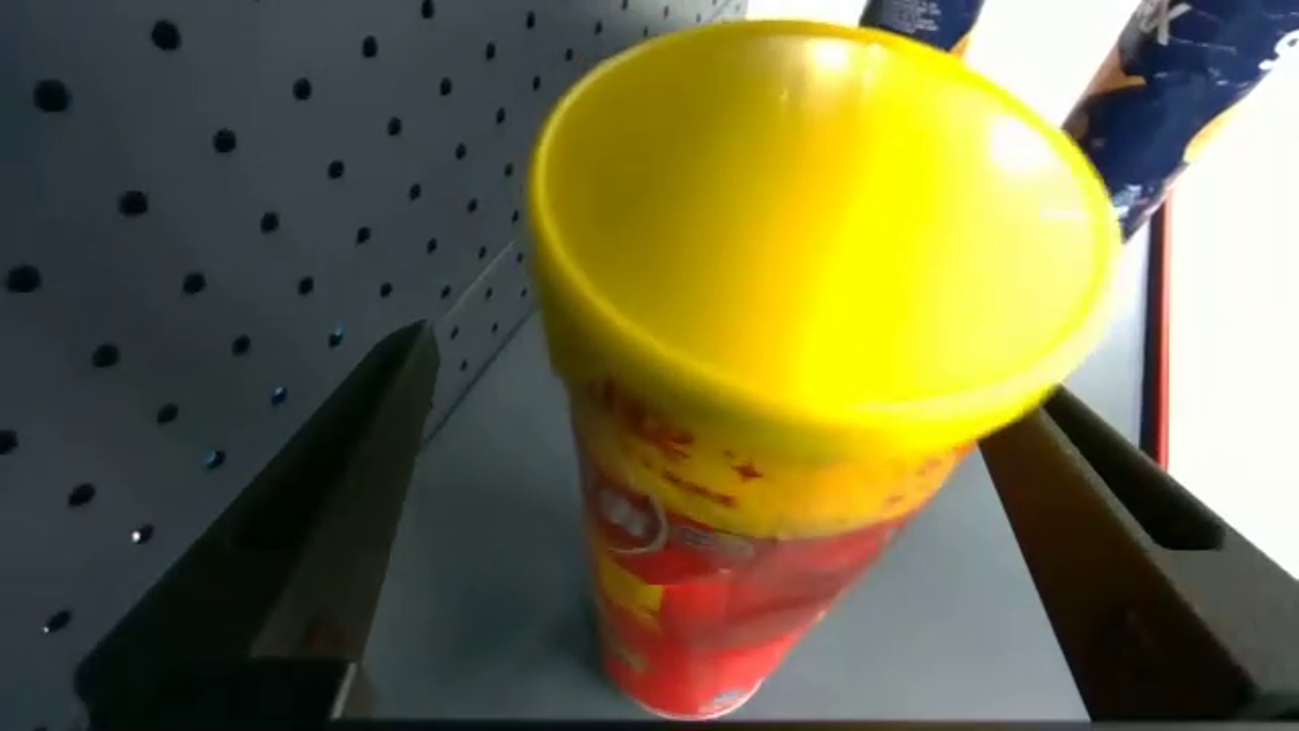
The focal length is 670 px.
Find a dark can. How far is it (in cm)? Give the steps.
Location: (1198, 49)
Edge pixels: (1118, 39), (1220, 126)
Apparent size = sqrt((1220 - 1118)**2 + (126 - 39)**2) = 134 px
Physical size ~ 6.1 cm
Depth = focal length * physical size / apparent size = 670 * 6.1 / 134 = 30.5 cm
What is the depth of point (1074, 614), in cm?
9.1
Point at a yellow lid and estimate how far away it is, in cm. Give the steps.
Location: (827, 232)
Edge pixels: (535, 166), (1108, 280)
Apparent size = sqrt((1108 - 535)**2 + (280 - 166)**2) = 584 px
Physical size ~ 6.5 cm
Depth = focal length * physical size / apparent size = 670 * 6.5 / 584 = 7.5 cm
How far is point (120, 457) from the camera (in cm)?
17.0
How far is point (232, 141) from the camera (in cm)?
16.8
